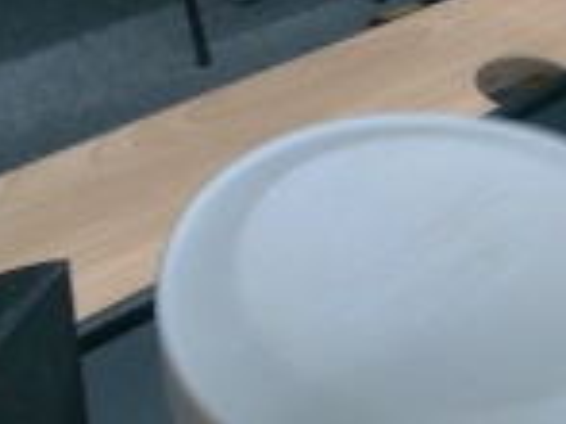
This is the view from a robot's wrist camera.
What is the true 3D distance from the spot at (352,21) to the spot at (217,106)?

70.1 inches

Not the pixel distance, the real one: how far is the spot at (82,63) from the spot at (105,383)?

75.6 inches

From where this photo was taken, how far away is the spot at (105,383)?

10.1 inches

farther from camera: the spot at (171,210) or the spot at (217,106)?

the spot at (217,106)

Tell me if the spot at (352,21) is beyond 41 inches from the camera.

yes

